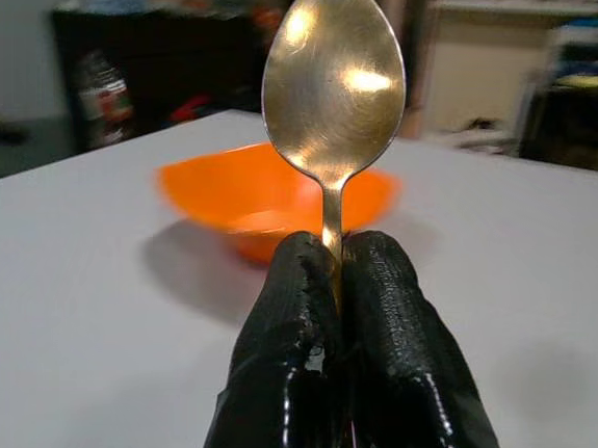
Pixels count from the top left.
How far from the camera would you say the point at (554, 384) is in mm? Roughly is fine. Reply in plain English.
Estimated at 235 mm.
Depth estimate for the point at (552, 393), please. [mm] Roughly is fine. Reply in plain English.
229 mm.
What depth would a depth sensor at the camera report for the point at (370, 248) in mm? Roughly is fine. Reply in plain English.
Depth: 87 mm.
Let me know the depth of the point at (126, 247). [mm] Roughly is fine. Reply in plain English.
It's roughly 345 mm from the lens.
Estimate the true distance between the point at (370, 248) and the point at (126, 247). [mm] Roughly is fine. Reply in plain English.
roughly 301 mm
Which is further into the scene, the point at (344, 94) or the point at (265, 296)? Reply in plain English.
It's the point at (344, 94).
I'm wondering how far the point at (291, 31) is from the point at (265, 296). [mm] Roughly is fine. Reply in plain English.
They're about 82 mm apart.
In this picture, how far from the camera is the point at (291, 31) in mm? Roughly is fine. Reply in plain English.
I'd estimate 119 mm.
